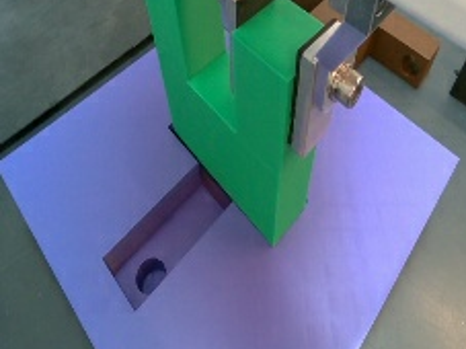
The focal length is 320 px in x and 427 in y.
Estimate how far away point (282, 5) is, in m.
0.141
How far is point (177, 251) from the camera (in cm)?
21.4
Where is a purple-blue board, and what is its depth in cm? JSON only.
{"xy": [245, 333], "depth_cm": 17.2}
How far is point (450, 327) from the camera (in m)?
0.226
